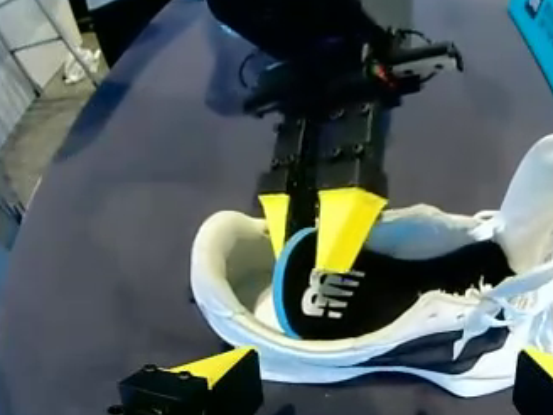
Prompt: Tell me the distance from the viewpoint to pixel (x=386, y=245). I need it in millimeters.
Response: The camera is 189 mm from pixel (x=386, y=245).

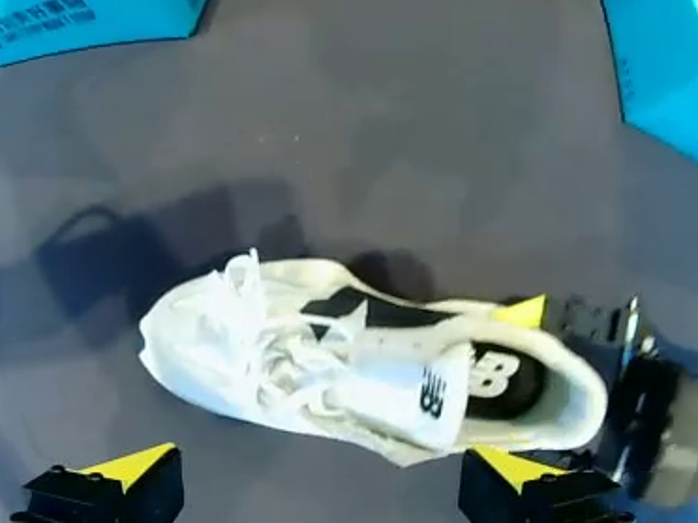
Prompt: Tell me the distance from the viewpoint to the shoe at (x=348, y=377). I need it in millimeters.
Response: The camera is 190 mm from the shoe at (x=348, y=377).

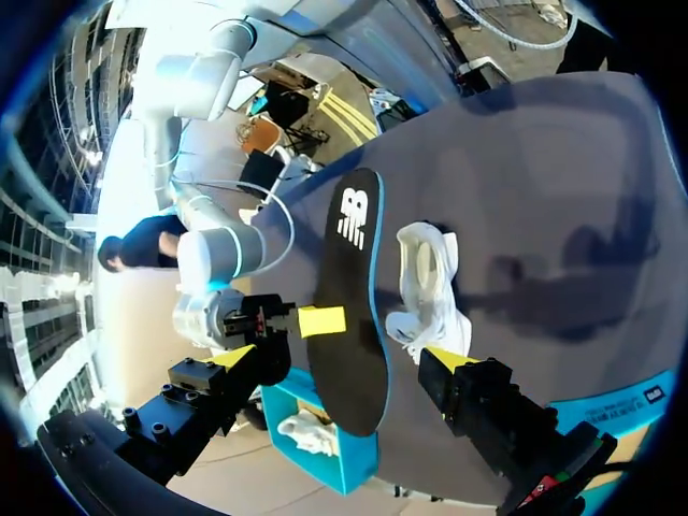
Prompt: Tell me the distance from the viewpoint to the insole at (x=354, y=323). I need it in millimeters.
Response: The camera is 184 mm from the insole at (x=354, y=323).

